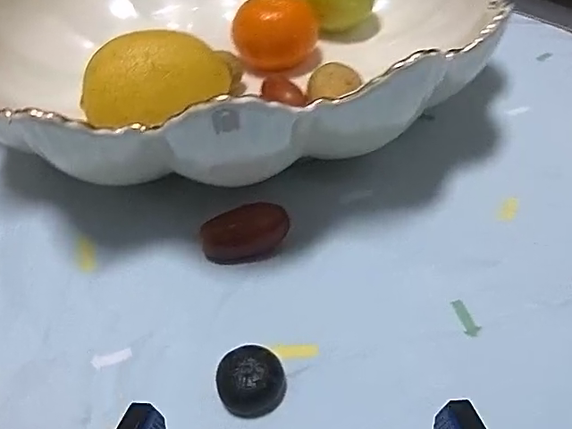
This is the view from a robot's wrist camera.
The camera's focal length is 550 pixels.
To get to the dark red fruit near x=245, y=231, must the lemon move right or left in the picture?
right
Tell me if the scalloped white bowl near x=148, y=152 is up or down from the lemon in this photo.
down
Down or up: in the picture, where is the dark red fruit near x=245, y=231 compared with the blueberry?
up
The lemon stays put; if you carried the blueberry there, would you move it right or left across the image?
left
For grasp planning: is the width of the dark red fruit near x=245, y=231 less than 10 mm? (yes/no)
no
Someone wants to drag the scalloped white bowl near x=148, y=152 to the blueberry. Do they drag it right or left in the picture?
right
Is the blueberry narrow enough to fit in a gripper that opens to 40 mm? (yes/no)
yes
